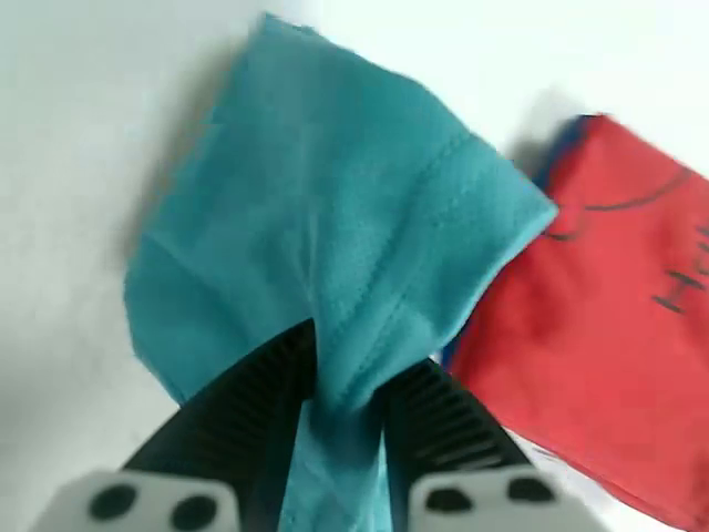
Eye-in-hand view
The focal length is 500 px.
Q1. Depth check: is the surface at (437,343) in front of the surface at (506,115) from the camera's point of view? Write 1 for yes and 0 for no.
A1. 1

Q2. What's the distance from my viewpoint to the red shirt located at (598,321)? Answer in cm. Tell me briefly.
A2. Close to 22.0 cm.

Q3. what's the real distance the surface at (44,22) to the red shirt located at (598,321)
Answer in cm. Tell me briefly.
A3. About 27.2 cm.

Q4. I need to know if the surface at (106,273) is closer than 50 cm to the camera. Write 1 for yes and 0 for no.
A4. 1

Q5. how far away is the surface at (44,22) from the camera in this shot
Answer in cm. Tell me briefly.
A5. Around 21.6 cm.

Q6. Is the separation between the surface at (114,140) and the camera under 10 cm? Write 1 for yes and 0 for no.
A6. 0

